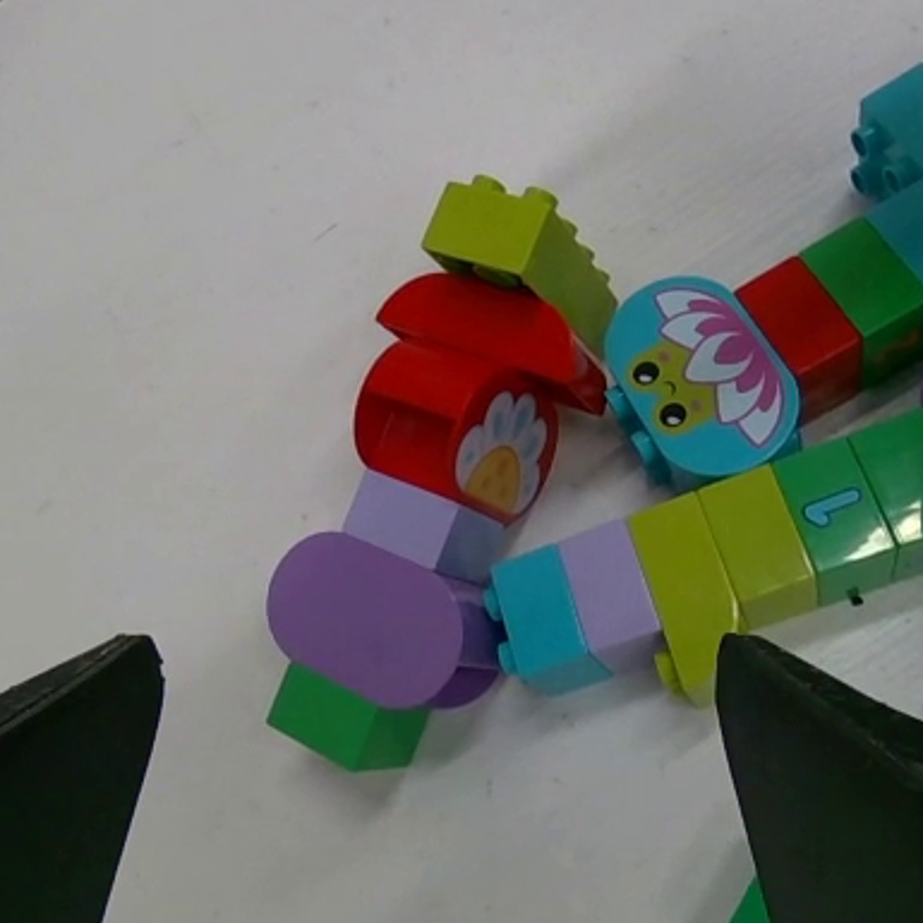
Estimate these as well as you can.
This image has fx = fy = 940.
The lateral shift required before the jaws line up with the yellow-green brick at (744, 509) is 74 millimetres to the right.
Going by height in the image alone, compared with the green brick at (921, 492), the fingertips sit lower.
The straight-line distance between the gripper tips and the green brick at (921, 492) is 135 millimetres.
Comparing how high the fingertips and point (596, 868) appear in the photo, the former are higher.
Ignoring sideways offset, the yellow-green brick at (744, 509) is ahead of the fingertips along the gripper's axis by 72 millimetres.
